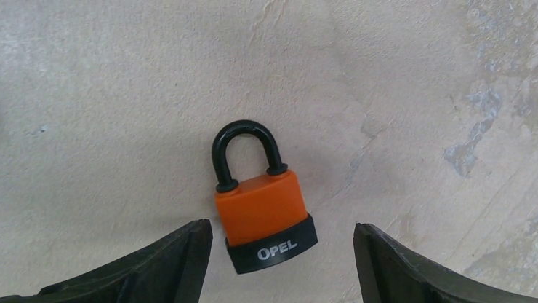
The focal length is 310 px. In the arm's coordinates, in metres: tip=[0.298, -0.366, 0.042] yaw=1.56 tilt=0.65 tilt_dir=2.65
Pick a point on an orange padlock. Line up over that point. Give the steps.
Orange padlock: at (267, 220)
Spot straight below the gripper: (278, 224)
Gap right in the image ~ -0.005 m
Gap up in the image ~ 0.002 m
Image right, in the arm's axes = (cos(yaw), sin(yaw)) = (cos(1.56), sin(1.56)) = (0.011, 1.000)
Image up, in the arm's axes = (-sin(yaw), cos(yaw)) = (-1.000, 0.011)
Move = gap right * image right + gap up * image up = -0.005 * (0.011, 1.000) + 0.002 * (-1.000, 0.011) = (-0.002, -0.005) m
Target = tip + move = (0.298, -0.366) + (-0.002, -0.005) = (0.296, -0.371) m
Length of the move = sqrt((-0.002)**2 + (-0.005)**2) = 0.005 m
Already lined up (within 0.02 m)? 0.005 < 0.02, so yes
